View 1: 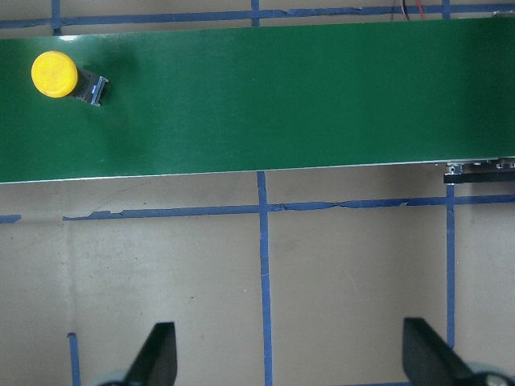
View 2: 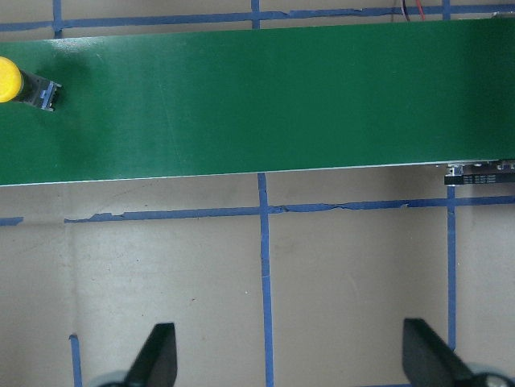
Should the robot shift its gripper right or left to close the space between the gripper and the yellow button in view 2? left
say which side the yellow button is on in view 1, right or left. left
